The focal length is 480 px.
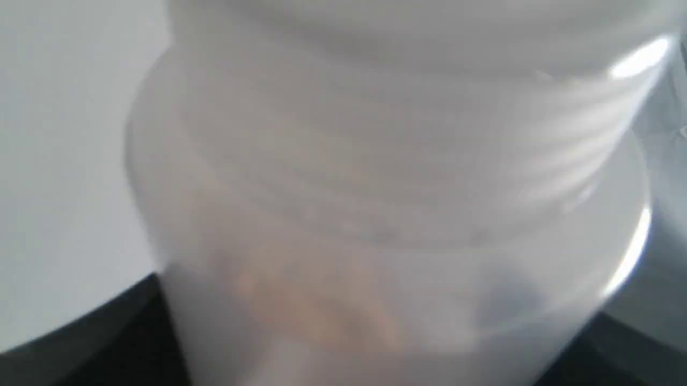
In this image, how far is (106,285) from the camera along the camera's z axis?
31.1 cm

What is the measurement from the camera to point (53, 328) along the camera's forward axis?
0.278 metres

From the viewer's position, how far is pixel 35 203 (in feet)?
0.930

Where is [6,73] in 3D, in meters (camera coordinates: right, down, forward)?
(-0.199, -0.063, 0.283)

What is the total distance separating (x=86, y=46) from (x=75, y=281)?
0.160 metres

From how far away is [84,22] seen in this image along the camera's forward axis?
0.336 metres

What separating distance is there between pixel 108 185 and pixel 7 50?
9.9 centimetres

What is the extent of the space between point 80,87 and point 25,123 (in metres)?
0.048

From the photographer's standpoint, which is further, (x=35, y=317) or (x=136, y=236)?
(x=136, y=236)

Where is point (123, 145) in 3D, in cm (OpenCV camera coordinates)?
(-15.7, -2.6, 34.3)

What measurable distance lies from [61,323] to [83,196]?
0.079 meters

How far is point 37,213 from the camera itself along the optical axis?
0.283 metres

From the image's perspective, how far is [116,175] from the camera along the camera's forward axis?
1.093 ft

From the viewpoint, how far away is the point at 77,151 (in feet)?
1.025

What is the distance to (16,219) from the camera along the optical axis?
27.3 centimetres

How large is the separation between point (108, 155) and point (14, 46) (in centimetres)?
8.4

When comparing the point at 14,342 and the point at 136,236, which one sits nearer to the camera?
the point at 14,342

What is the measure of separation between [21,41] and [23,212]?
106 millimetres

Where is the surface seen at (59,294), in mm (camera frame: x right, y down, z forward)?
(-168, 67, 286)

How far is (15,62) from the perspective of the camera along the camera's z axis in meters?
0.289
